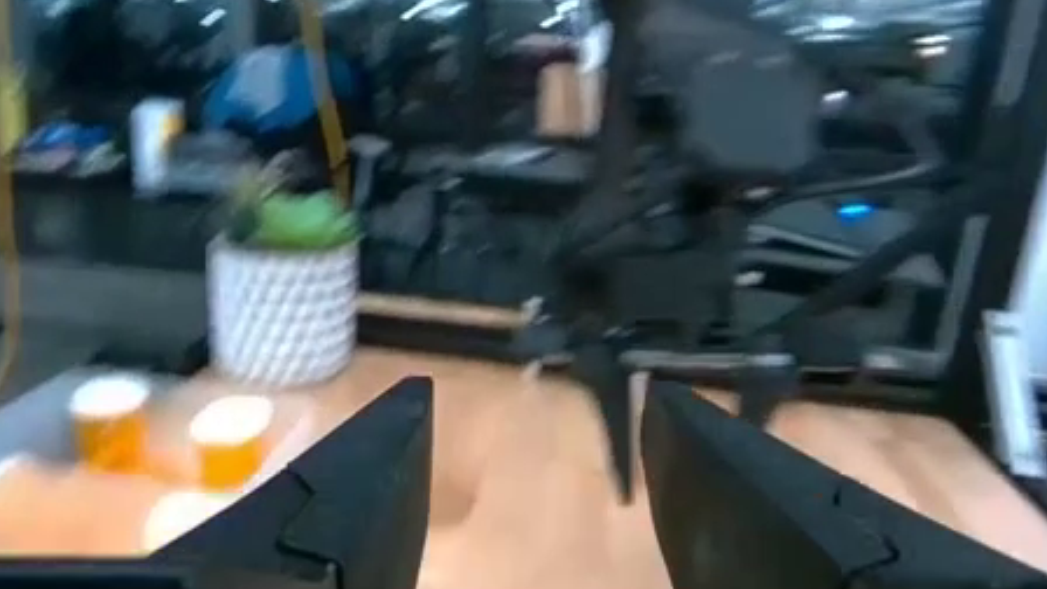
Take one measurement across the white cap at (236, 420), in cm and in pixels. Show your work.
Physical span ≈ 4.8 cm
Edges: (192, 420), (269, 420)
Span in pixels = 269 - 192 = 77 px
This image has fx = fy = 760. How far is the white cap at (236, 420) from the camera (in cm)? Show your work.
Depth = focal length * physical span / span in pixels = 760 * 4.8 / 77 = 47.4 cm
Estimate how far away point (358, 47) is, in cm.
290.4
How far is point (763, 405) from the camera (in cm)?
39.4
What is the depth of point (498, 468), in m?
0.580
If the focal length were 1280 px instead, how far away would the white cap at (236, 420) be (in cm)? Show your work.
Depth = focal length * physical span / span in pixels = 1280 * 4.8 / 77 = 79.8 cm
